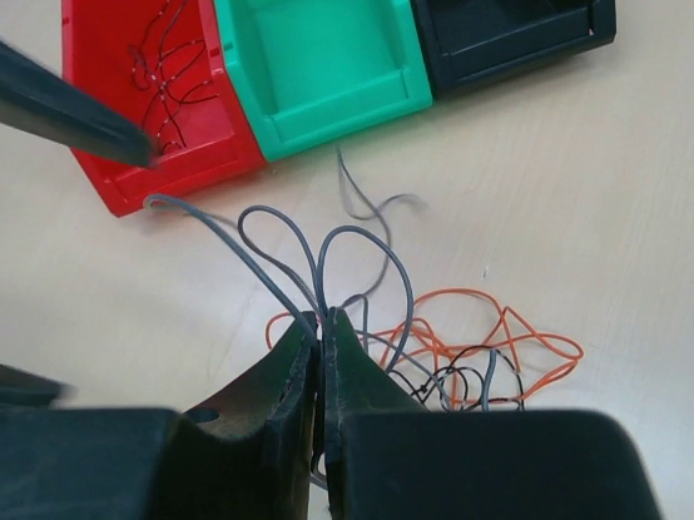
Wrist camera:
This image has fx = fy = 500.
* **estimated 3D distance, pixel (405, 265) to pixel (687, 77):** 22 cm
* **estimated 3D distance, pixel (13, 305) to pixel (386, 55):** 35 cm
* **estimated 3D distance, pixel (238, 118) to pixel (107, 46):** 16 cm
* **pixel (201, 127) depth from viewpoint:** 39 cm
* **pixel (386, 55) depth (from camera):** 38 cm
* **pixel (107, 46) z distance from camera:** 39 cm
